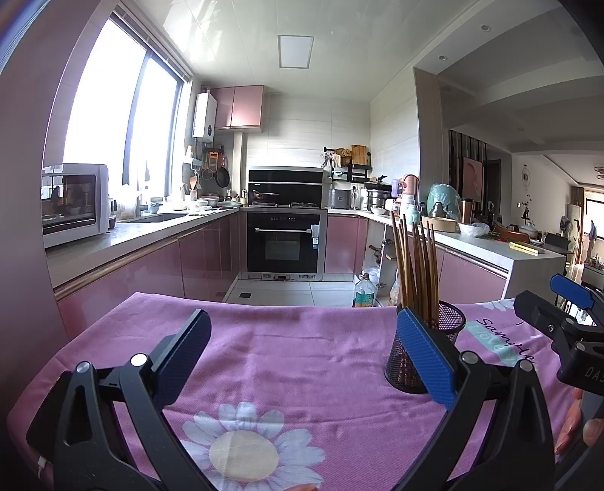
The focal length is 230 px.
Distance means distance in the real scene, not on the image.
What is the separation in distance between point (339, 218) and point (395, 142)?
973mm

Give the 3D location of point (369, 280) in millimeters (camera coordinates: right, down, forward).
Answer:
(520, 292, 1781)

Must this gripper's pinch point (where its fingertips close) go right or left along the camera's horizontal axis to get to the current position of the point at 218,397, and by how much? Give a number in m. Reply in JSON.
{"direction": "left", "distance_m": 0.095}

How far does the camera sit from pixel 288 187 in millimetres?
2589

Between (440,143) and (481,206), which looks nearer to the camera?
(440,143)

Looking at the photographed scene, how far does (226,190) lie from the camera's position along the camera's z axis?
254.7 cm

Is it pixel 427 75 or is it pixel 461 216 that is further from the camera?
pixel 427 75

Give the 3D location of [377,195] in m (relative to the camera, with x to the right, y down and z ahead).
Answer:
(0.681, -0.442, 2.032)

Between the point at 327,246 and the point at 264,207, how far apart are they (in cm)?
74.3

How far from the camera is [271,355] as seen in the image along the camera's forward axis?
29.6 centimetres

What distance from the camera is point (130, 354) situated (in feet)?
0.761

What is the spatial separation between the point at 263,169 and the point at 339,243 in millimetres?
1205

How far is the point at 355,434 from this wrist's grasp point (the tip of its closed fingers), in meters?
0.168

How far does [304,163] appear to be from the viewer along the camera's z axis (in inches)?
105.51

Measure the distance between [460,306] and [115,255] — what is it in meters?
0.884

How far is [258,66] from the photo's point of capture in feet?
5.800

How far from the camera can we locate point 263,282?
233.4 centimetres

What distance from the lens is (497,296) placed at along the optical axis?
0.585 m

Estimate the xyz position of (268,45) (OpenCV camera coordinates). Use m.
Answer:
(-0.296, -1.667, 1.406)

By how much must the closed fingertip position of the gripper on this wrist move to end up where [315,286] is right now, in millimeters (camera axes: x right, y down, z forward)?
(117, 391, 2201)

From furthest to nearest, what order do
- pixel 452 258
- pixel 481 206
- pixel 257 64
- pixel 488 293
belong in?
pixel 481 206
pixel 257 64
pixel 452 258
pixel 488 293

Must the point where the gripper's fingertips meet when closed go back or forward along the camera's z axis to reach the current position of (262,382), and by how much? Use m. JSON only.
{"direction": "forward", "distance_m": 0.112}

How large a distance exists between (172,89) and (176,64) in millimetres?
276

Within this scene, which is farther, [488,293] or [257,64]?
[257,64]

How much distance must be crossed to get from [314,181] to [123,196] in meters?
2.013

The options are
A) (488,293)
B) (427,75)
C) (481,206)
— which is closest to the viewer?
(488,293)

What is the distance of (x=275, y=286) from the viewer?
7.428 feet
